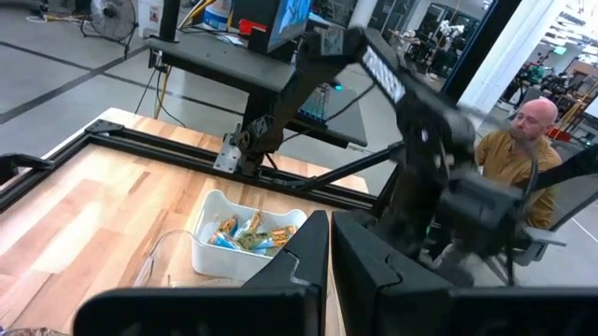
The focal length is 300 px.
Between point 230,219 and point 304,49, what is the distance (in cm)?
34.1

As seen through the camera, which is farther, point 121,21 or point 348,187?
point 121,21

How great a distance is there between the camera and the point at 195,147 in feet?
2.527

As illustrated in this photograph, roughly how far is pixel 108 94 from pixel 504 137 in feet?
9.548

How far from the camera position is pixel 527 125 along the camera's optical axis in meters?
1.606

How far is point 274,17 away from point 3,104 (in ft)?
6.964

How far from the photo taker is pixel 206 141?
83.4 centimetres

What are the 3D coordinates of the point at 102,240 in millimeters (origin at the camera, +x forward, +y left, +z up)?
(500, 332, -116)

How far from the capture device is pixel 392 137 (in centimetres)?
351.0

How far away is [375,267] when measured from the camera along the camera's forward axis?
65 mm

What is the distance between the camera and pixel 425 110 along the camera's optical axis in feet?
1.127

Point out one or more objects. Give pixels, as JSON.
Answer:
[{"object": "person", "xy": [523, 140]}]

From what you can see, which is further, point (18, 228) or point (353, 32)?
point (18, 228)

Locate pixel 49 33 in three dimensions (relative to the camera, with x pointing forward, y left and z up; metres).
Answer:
(3.012, 2.530, 1.388)

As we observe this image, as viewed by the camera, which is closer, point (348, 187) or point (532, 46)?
point (348, 187)

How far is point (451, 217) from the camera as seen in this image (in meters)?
0.330

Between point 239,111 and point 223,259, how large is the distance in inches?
104.73

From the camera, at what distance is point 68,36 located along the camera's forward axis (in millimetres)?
3102
